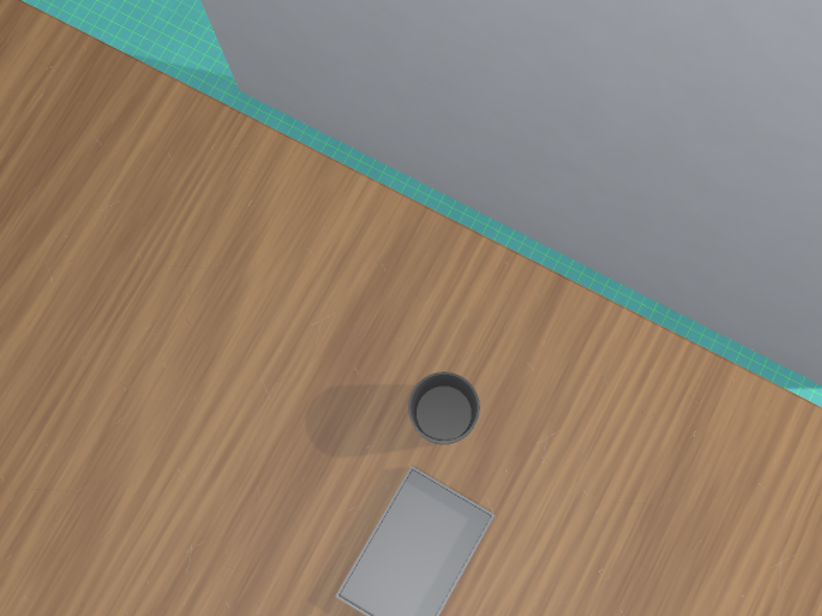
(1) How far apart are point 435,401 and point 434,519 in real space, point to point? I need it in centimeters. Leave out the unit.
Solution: 9
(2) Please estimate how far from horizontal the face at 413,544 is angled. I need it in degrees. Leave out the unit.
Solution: 0
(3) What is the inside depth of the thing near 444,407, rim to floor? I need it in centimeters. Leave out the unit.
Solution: 3
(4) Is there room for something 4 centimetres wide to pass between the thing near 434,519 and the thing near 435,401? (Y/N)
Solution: N
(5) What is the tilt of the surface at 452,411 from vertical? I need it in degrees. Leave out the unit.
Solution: 90
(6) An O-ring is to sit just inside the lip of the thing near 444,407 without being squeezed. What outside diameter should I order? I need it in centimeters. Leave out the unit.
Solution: 5
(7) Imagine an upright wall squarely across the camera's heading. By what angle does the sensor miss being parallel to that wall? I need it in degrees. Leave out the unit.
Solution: 77
